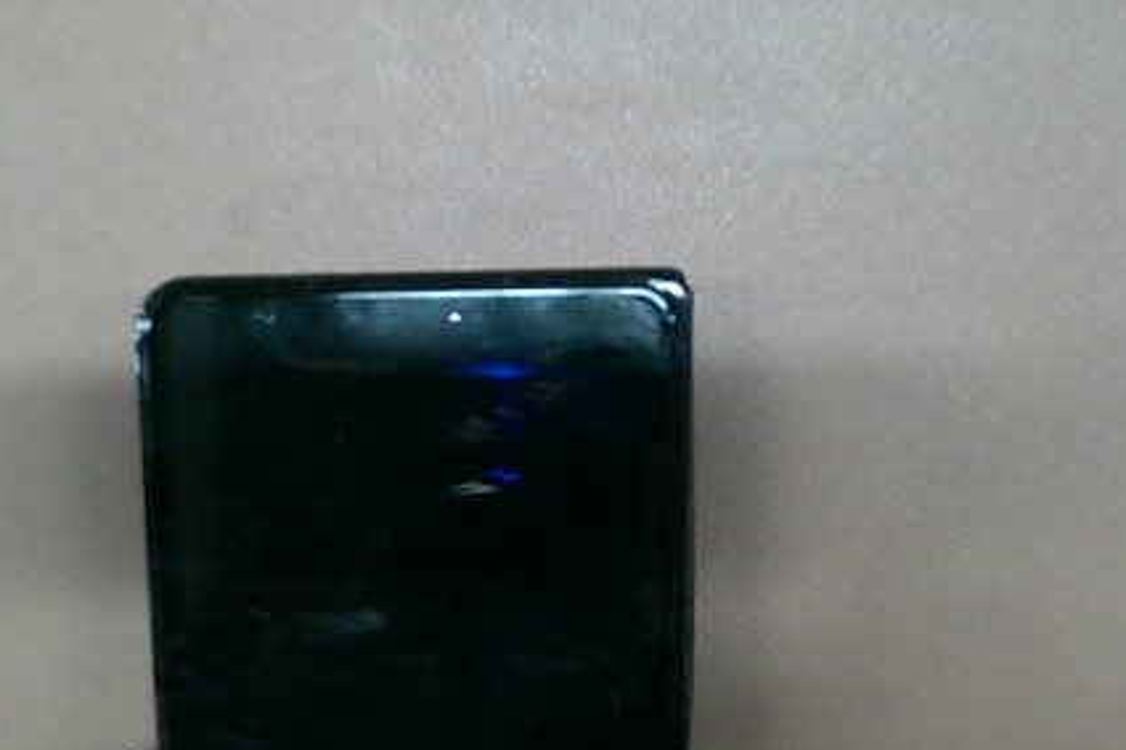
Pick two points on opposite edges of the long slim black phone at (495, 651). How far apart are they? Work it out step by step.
Actual span ≈ 6.6 cm
Edge pixels: (154, 651), (687, 651)
Span in the image = 687 - 154 = 533 px
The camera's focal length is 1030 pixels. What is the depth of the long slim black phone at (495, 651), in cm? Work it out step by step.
Distance = focal length * actual span / span in the image = 1030 * 6.6 / 533 = 12.8 cm
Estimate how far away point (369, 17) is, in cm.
13.3
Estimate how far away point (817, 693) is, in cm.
14.4
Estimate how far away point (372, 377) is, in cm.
12.3
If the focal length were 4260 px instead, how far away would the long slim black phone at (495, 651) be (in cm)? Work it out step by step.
Distance = focal length * actual span / span in the image = 4260 * 6.6 / 533 = 52.8 cm
